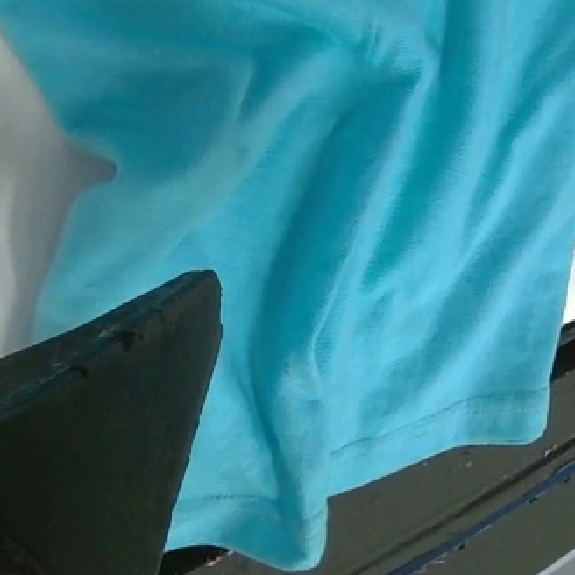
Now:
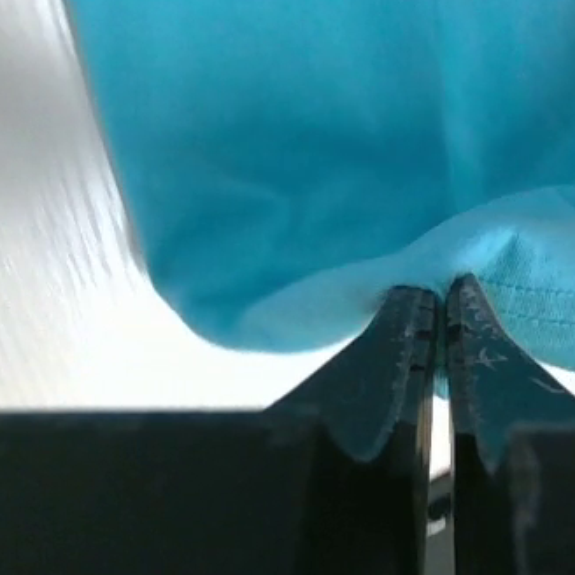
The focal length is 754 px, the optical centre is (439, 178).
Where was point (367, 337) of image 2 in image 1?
on the gripper
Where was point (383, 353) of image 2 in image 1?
on the gripper
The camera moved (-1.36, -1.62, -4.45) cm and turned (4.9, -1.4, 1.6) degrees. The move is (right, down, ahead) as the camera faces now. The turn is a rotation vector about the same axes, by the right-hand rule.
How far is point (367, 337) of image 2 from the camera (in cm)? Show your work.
In image 1: it moves with the camera, so can't triangulate
Estimated depth ~ 10.4 cm
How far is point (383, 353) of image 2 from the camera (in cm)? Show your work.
In image 1: it moves with the camera, so can't triangulate
Estimated depth ~ 9.8 cm
